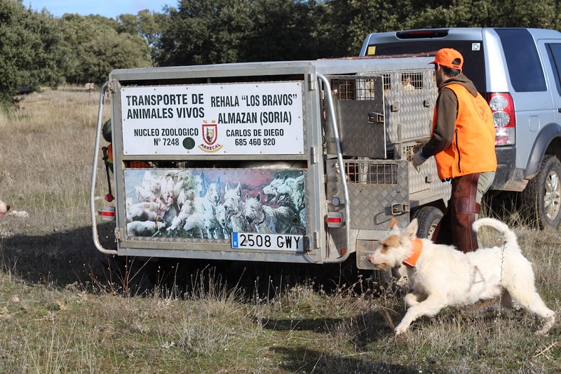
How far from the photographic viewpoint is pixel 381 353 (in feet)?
31.2

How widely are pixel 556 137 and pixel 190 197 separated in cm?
684

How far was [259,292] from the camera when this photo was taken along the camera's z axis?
1312 cm

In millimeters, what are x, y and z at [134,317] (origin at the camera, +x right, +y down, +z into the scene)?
(-1126, 1005, 11055)

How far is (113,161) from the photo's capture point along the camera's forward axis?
38.6 ft

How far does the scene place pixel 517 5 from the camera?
1863 inches

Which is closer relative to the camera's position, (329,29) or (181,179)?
(181,179)

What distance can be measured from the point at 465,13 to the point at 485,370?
40.4 meters

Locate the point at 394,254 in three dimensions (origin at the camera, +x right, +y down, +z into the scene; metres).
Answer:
(0.74, 0.43, 9.27)

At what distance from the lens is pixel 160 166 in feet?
41.9

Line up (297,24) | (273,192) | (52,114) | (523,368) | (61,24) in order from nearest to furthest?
1. (523,368)
2. (273,192)
3. (52,114)
4. (61,24)
5. (297,24)

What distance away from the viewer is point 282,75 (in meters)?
11.0

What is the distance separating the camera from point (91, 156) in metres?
30.2

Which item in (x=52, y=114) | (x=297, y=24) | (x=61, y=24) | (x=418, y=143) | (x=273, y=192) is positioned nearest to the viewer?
(x=273, y=192)

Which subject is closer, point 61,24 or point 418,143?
point 418,143

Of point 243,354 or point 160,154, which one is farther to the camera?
point 160,154

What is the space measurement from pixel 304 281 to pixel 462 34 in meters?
4.25

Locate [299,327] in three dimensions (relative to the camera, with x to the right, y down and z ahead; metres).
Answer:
(0.14, 1.07, 10.98)

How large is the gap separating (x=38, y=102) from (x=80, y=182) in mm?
39331

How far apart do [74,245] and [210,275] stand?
11.8 feet

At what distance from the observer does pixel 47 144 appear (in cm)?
3241

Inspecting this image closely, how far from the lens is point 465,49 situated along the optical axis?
50.6 feet

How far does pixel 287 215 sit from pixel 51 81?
48.1 m
